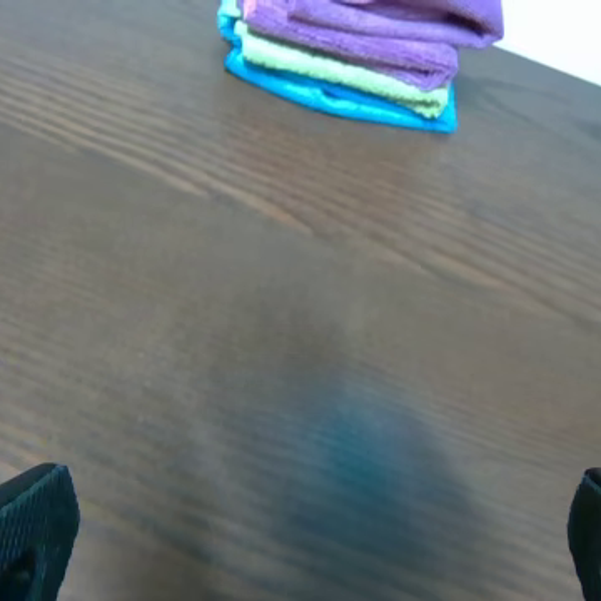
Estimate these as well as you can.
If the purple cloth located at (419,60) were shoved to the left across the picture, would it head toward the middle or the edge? the middle
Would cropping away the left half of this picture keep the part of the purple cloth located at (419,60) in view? yes
